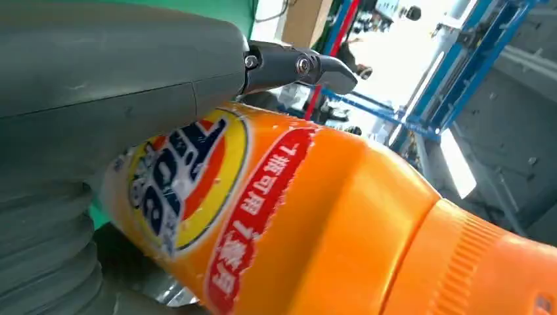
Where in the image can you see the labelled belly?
(197, 190)

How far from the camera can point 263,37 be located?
2.997ft

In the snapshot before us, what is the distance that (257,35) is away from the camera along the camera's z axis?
34.38 inches
